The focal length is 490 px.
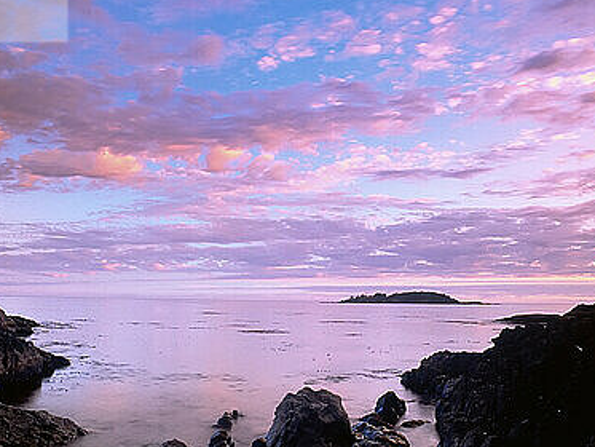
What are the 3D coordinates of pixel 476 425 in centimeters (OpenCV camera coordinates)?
(887, 1004, 2352)

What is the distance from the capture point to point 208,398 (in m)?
52.9

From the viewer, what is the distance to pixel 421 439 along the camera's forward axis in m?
37.4

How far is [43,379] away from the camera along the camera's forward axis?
62.3 meters

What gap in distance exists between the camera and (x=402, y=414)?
45.5 meters

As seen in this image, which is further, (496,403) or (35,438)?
(35,438)

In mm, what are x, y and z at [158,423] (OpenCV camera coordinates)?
(-12217, 17730, 42366)

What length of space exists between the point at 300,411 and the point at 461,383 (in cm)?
1297

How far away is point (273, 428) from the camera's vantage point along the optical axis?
34051 millimetres

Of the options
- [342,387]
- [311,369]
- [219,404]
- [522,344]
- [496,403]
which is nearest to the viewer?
[496,403]

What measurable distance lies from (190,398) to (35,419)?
61.7 ft

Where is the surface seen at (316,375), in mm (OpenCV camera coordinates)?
(2758, 21803, 68274)

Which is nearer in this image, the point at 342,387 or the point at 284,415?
the point at 284,415

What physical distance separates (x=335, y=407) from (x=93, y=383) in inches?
1638

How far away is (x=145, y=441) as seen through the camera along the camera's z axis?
122 feet

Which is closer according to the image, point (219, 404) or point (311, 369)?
point (219, 404)

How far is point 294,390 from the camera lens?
5706cm

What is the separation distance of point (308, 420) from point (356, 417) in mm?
17580

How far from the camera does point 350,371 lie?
73881mm

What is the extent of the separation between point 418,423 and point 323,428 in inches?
668

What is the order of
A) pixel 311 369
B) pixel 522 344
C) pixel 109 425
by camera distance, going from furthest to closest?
pixel 311 369
pixel 109 425
pixel 522 344

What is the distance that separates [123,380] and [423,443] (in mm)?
41781

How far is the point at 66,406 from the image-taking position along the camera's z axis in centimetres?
4879
